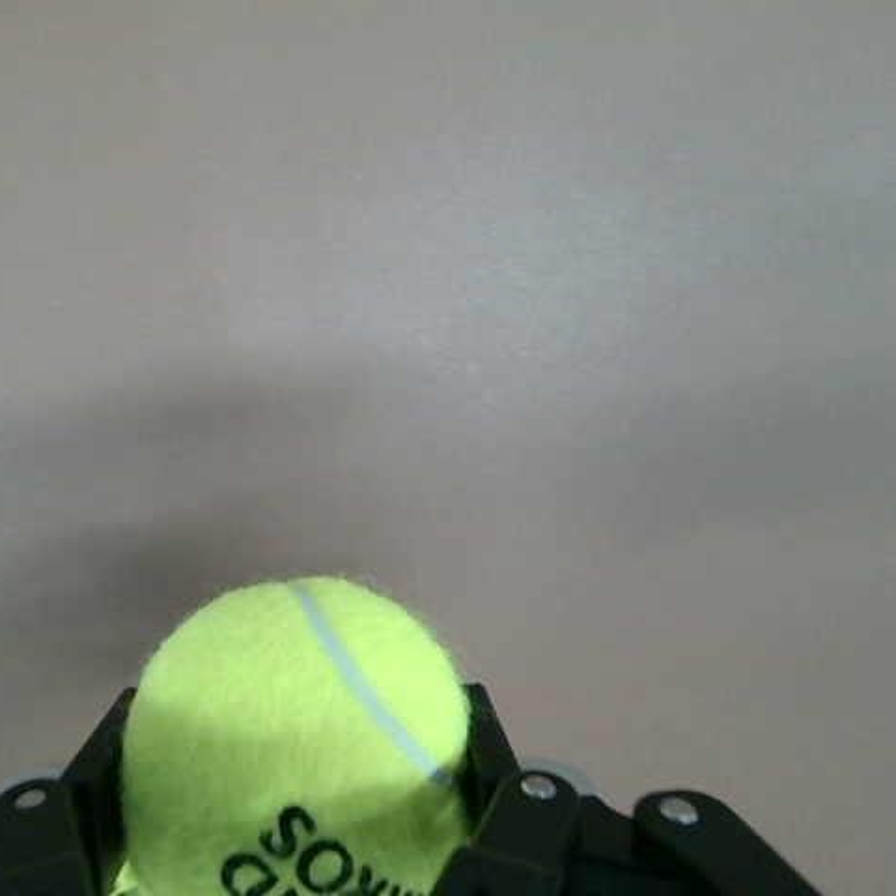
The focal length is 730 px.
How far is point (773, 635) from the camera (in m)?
0.35
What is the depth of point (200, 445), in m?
0.34
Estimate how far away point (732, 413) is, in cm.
34.0
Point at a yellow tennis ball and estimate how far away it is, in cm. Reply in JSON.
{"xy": [295, 738], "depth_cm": 11.2}
